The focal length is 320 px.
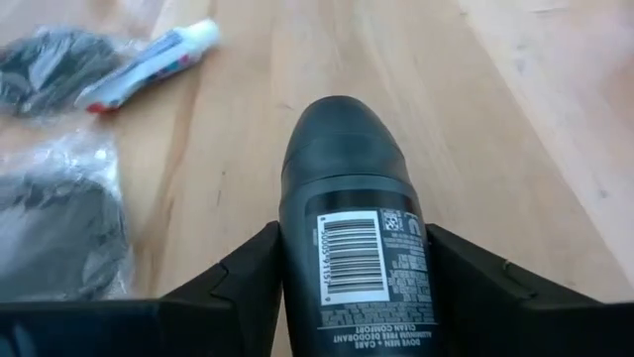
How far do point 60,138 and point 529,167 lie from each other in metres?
0.254

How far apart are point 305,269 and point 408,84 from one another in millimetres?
149

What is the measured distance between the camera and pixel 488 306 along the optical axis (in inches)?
2.61

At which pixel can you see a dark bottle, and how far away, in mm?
(346, 178), 87 mm

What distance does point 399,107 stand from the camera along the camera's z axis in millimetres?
182

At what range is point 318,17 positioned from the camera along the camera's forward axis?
241mm

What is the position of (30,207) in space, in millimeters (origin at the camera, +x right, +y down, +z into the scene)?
(-138, 13, 153)

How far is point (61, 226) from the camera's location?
14.8 centimetres

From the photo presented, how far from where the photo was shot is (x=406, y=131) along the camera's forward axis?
0.561 ft

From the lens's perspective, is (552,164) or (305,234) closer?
(305,234)

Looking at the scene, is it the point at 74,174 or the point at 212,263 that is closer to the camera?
the point at 212,263

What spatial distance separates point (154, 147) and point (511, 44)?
0.752 feet

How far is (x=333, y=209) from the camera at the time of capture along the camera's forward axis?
0.083 m

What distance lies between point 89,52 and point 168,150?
0.348ft

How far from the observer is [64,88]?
0.650 feet

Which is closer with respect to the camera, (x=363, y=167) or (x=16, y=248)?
(x=363, y=167)

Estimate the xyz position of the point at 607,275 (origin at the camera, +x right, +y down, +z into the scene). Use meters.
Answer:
(0.113, 0.036, 0.124)

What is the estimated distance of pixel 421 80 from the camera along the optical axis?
0.632ft
